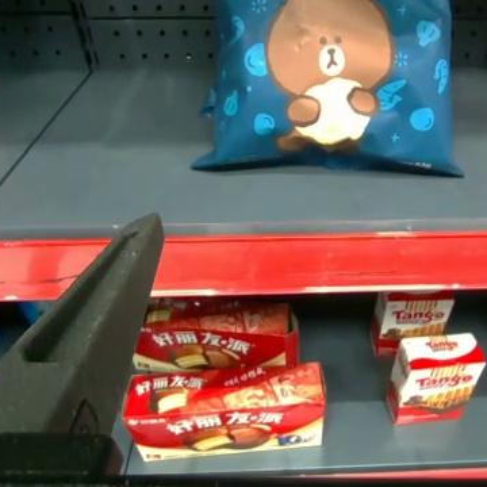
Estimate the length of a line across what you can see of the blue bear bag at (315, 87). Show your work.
True size ≈ 17.5 cm
Edge pixels: (214, 87), (449, 87)
Apparent size = 449 - 214 = 235 px
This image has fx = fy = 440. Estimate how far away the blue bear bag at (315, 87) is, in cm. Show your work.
Depth = focal length * true size / apparent size = 440 * 17.5 / 235 = 32.8 cm
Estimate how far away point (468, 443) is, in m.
0.607
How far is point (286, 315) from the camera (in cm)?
61.7
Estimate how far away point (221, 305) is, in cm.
62.8
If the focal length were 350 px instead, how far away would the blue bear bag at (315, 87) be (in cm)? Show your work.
Depth = focal length * true size / apparent size = 350 * 17.5 / 235 = 26.1 cm
